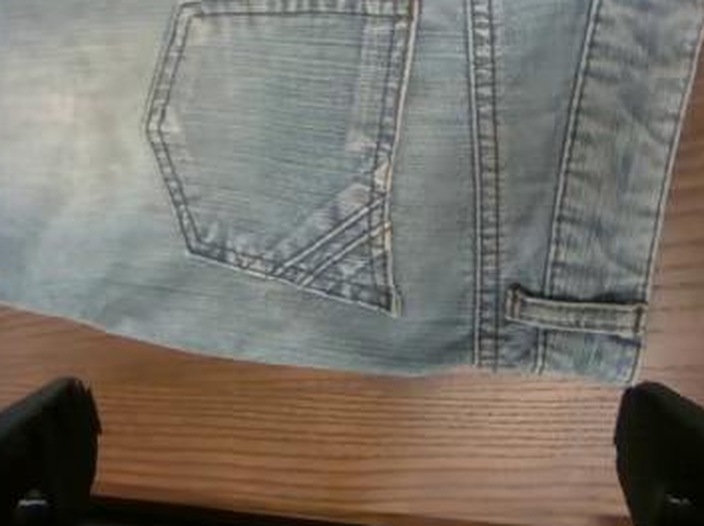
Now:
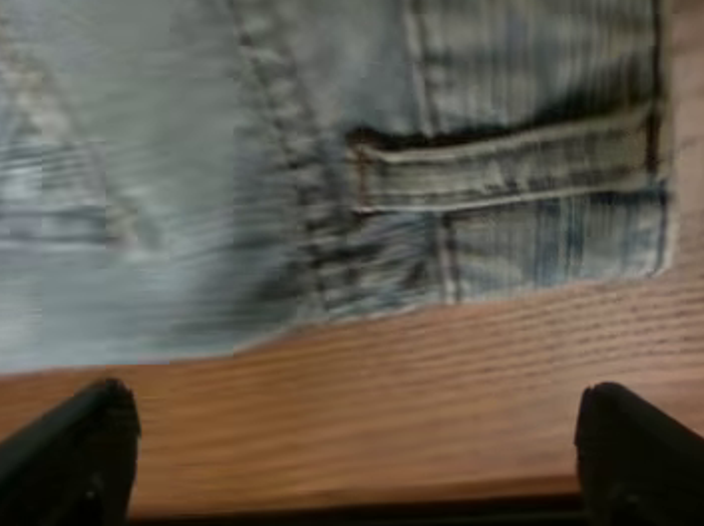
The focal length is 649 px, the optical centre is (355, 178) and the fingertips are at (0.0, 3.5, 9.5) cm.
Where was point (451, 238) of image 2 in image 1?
[545, 341]
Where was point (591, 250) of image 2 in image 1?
[605, 361]
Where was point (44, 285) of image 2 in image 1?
[326, 319]
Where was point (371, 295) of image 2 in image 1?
[502, 358]
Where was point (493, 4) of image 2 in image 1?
[587, 250]
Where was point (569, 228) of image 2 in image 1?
[597, 348]
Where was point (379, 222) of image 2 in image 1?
[514, 326]
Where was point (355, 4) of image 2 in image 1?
[533, 234]
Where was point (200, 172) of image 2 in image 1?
[438, 284]
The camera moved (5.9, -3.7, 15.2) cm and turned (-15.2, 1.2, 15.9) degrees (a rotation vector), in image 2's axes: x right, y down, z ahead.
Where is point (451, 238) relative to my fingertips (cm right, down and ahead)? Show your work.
Match in image 1: (545, 341)
Lens distortion: small
Without the rotation = (545, 341) rotated by (15.2, -1.2, -15.9) degrees = (540, 113)
Disparity in y = 113 − 238 = -125 px
Pixels from centre = 113 − 178 = -65 px
Depth = (focal length × move down − pixels from centre × move ahead) ÷ disparity = (649 × (-3.7) − (-65) × 15.2) ÷ (-125) = (-2401.3 − (-988)) ÷ (-125) = -1413.3 ÷ (-125) = 11.3 cm
Right of the camera = (x − centre x) × depth ÷ focal length = (451 − 355) × 11.3 ÷ 649 = 1.7 cm
Down from the camera = (y − centre y) × depth ÷ focal length = (238 − 178) × 11.3 ÷ 649 = 1.0 cm
Offset = (right, down, depth) − fingertips = (1.7, 1.0, 11.3) − (0.0, 3.5, 9.5) = (1.7, -2.5, 1.8) cm
Is that point where the fingertips would close? no
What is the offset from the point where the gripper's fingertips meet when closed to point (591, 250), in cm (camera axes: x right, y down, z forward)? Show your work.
Match in image 1: (605, 361)
Lens distortion: small
Without the rotation = (605, 361) rotated by (15.2, -1.2, -15.9) degrees = (600, 115)
Disparity in y = 115 − 250 = -135 px
Pixels from centre = 115 − 178 = -63 px
Depth = (focal length × move down − pixels from centre × move ahead) ÷ disparity = (649 × (-3.7) − (-63) × 15.2) ÷ (-135) = (-2401.3 − (-957.6)) ÷ (-135) = -1443.7 ÷ (-135) = 10.7 cm
Right of the camera = (x − centre x) × depth ÷ focal length = (591 − 355) × 10.7 ÷ 649 = 3.9 cm
Down from the camera = (y − centre y) × depth ÷ focal length = (250 − 178) × 10.7 ÷ 649 = 1.2 cm
Offset = (right, down, depth) − fingertips = (3.9, 1.2, 10.7) − (0.0, 3.5, 9.5) = (3.9, -2.3, 1.2) cm
Is that point where the fingertips would close? no
